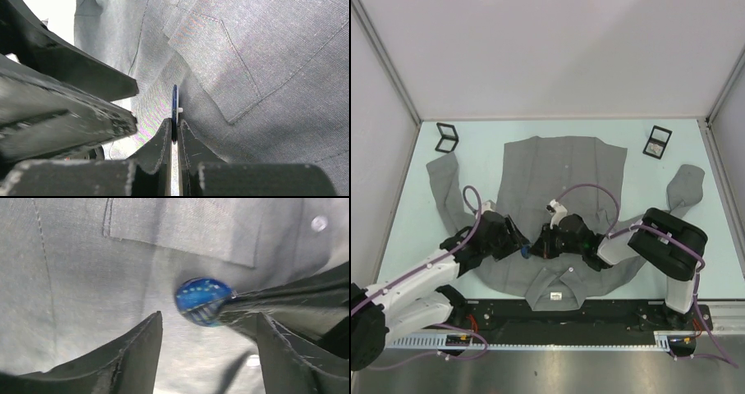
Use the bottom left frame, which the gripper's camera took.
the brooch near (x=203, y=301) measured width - 0.030 m
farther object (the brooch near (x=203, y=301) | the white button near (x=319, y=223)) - The white button
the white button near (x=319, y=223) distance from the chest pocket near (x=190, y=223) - 0.127 m
